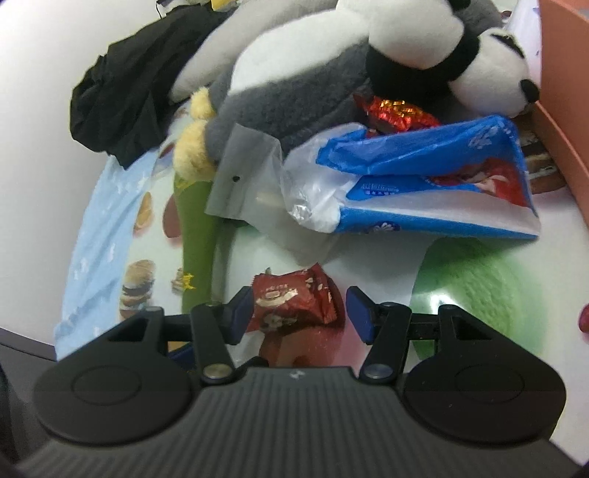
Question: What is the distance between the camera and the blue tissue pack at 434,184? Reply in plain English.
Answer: The depth is 12.1 cm.

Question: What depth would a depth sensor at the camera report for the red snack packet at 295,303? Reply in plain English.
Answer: Roughly 16.8 cm.

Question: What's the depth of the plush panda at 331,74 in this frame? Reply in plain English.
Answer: Around 15.7 cm.

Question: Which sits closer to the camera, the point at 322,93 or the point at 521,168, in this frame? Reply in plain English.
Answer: The point at 521,168, by the look of it.

